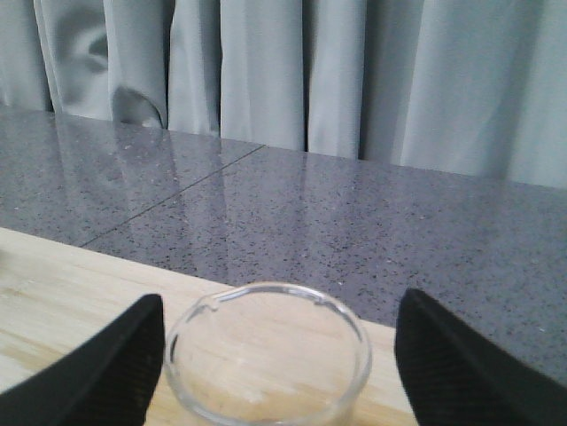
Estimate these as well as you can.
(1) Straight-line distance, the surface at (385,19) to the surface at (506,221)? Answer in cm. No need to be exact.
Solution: 25 cm
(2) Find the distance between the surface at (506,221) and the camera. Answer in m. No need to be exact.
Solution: 0.36 m
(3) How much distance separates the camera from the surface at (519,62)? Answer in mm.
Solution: 425 mm
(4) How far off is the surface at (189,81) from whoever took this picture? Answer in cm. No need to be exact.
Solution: 56 cm
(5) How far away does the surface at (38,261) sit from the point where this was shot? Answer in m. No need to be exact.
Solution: 0.24 m
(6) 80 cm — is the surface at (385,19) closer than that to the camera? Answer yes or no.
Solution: Yes
